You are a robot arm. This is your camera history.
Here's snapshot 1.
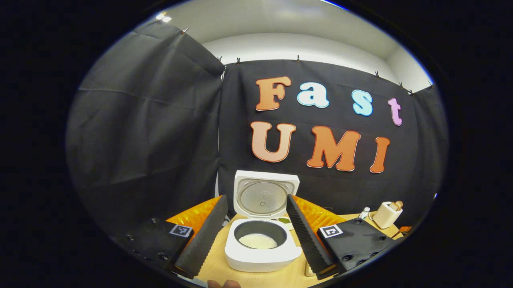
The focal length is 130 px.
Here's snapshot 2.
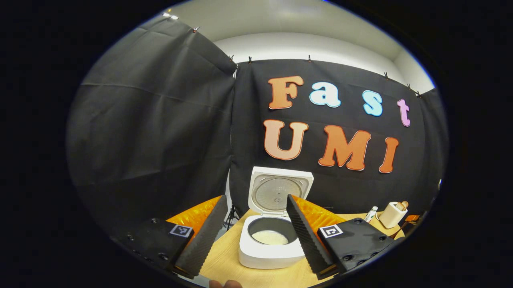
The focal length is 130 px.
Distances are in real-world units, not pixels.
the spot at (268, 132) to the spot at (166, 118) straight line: 659 mm
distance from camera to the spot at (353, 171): 670 mm
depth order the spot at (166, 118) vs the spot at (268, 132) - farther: the spot at (268, 132)
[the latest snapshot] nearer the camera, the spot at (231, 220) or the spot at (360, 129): the spot at (360, 129)
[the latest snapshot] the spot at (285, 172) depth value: 438 mm
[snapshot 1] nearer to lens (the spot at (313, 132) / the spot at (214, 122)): the spot at (313, 132)
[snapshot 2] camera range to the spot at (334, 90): 699 mm
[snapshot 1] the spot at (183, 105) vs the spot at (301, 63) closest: the spot at (183, 105)
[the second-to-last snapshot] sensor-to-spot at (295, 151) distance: 803 mm
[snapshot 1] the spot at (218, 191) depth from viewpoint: 1011 mm
